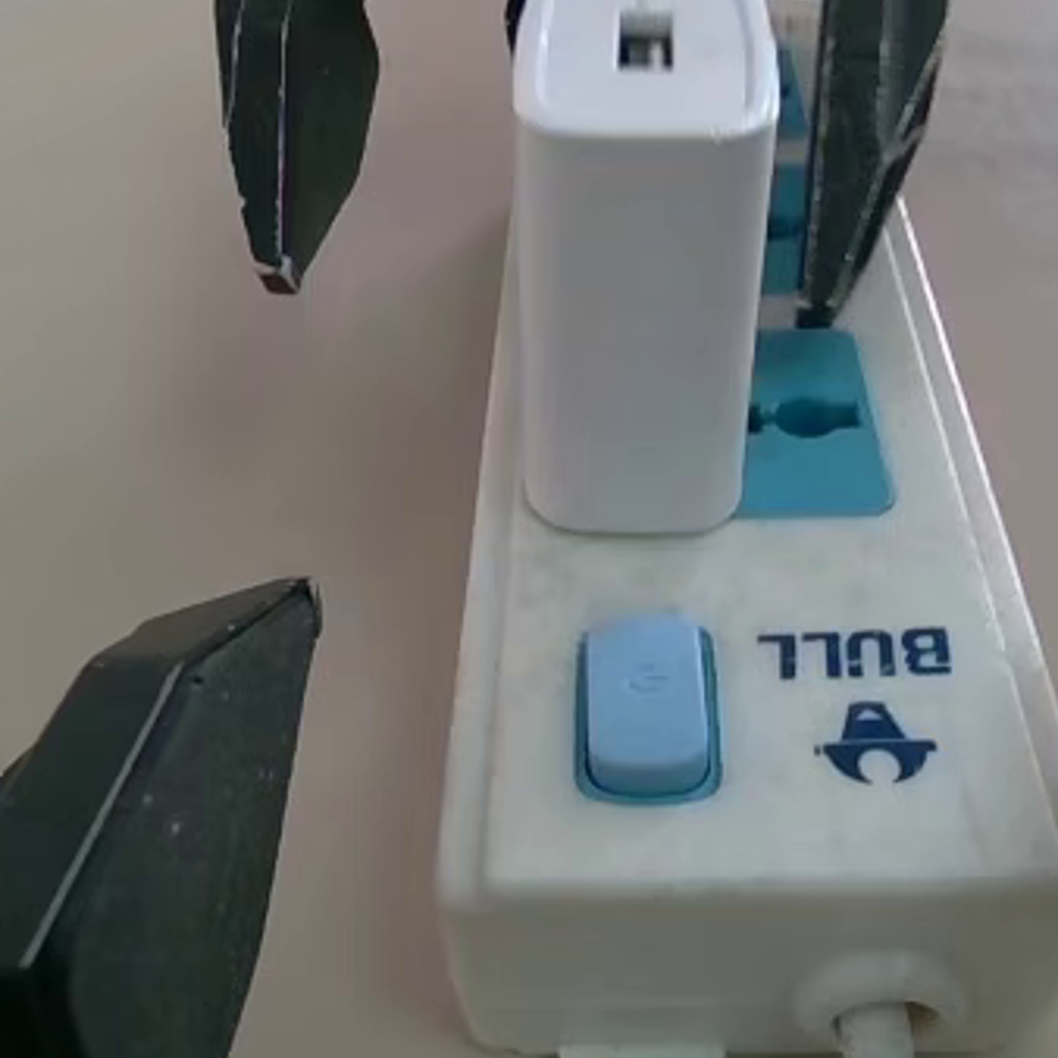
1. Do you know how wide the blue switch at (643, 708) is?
I'd say 1.3 centimeters.
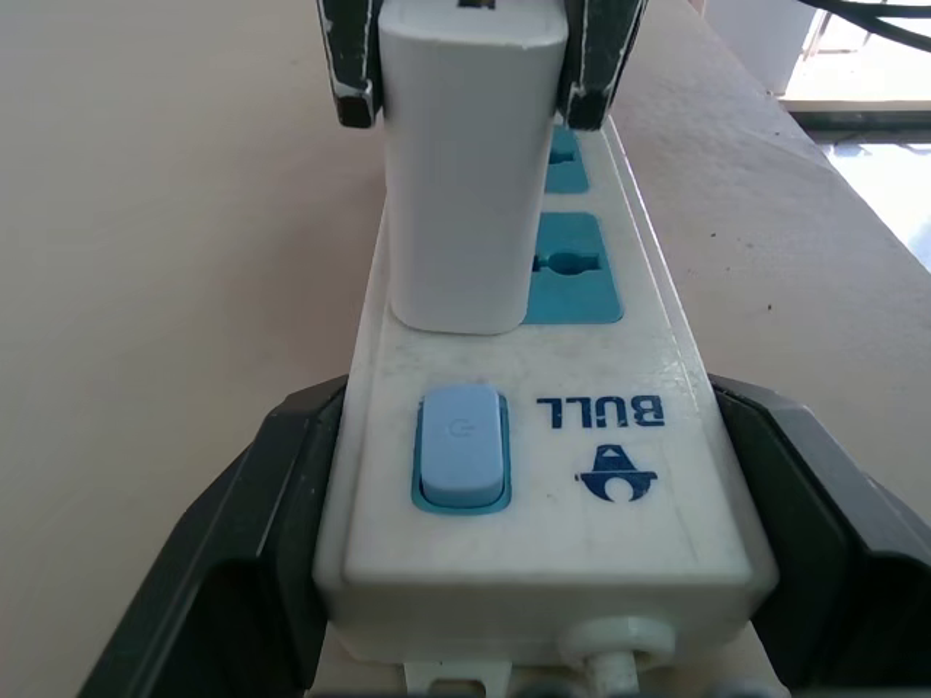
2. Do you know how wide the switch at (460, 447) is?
I'd say 1.3 centimeters.
